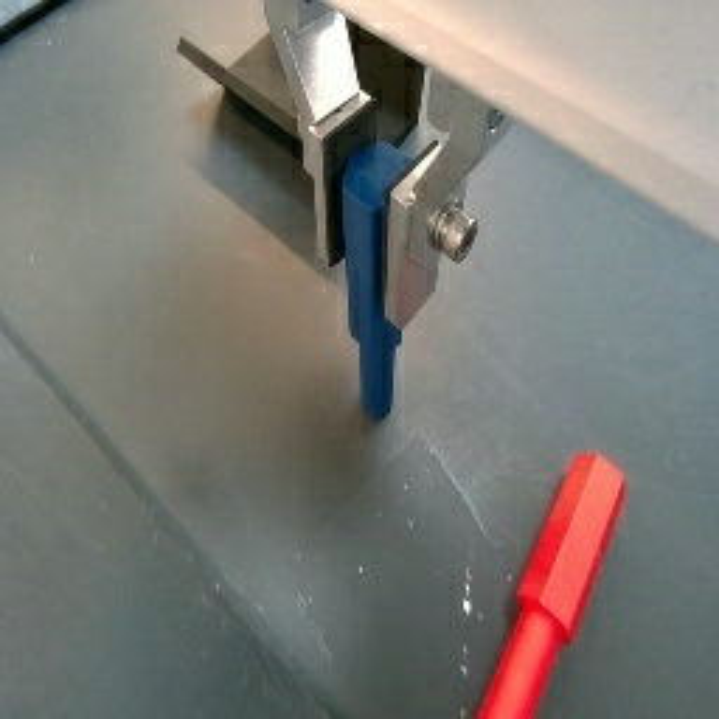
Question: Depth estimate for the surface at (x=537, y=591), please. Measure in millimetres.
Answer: Roughly 162 millimetres.

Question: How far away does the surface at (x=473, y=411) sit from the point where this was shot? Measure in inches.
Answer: Roughly 8 inches.

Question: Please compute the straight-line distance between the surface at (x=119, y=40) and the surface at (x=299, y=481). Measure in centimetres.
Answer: Roughly 29 centimetres.

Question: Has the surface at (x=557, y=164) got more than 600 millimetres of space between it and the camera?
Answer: No.

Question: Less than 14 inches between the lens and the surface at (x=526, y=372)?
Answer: Yes.

